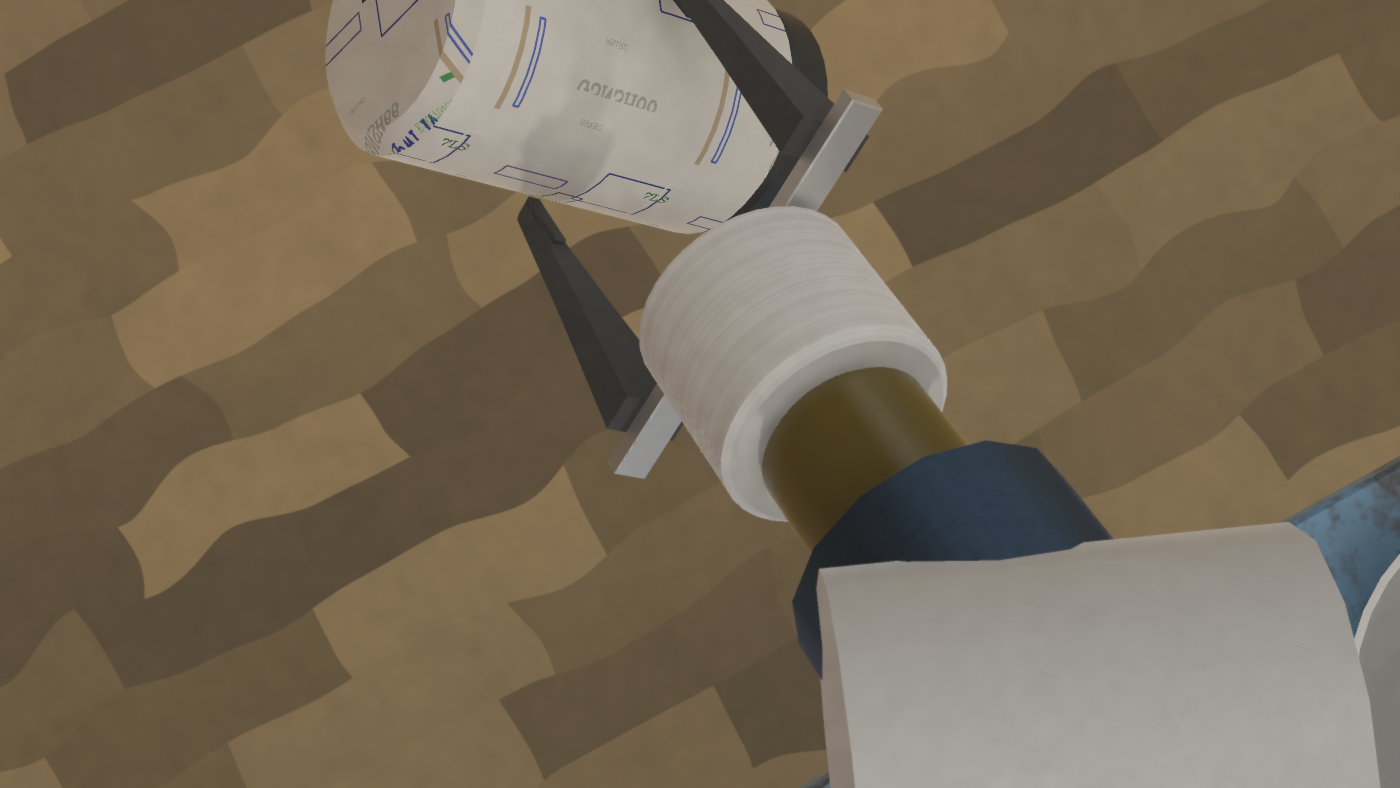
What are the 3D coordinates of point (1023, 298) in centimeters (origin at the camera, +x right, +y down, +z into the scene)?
(21.0, -6.2, 158.2)

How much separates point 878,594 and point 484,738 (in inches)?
41.16

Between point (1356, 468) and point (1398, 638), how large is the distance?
70.4 centimetres

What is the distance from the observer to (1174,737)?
20.05 inches

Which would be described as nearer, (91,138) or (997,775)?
(997,775)

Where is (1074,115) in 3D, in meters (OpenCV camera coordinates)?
(0.245, -0.182, 1.595)

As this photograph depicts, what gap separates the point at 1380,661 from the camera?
2.903 ft

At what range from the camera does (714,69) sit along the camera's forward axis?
2.409ft

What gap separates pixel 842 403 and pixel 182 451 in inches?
40.45

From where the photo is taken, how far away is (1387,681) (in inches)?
34.97

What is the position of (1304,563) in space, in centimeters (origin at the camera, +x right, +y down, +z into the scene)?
(13.2, 3.7, 53.4)

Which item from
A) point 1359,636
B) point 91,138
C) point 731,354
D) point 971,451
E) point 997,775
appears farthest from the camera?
point 91,138

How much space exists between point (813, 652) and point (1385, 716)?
37.4cm

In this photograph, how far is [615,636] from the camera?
155.9 centimetres

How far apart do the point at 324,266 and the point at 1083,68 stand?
0.513 meters

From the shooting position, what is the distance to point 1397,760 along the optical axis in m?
0.884

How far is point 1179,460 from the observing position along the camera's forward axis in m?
1.572

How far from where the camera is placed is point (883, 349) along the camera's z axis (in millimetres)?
623

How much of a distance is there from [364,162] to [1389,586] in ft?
2.894

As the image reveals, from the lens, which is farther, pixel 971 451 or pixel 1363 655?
pixel 1363 655

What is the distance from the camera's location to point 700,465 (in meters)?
1.570

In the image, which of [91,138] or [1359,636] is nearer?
[1359,636]

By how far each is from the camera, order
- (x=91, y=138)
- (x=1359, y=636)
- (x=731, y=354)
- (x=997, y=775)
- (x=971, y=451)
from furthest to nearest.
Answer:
(x=91, y=138) > (x=1359, y=636) > (x=731, y=354) > (x=971, y=451) > (x=997, y=775)
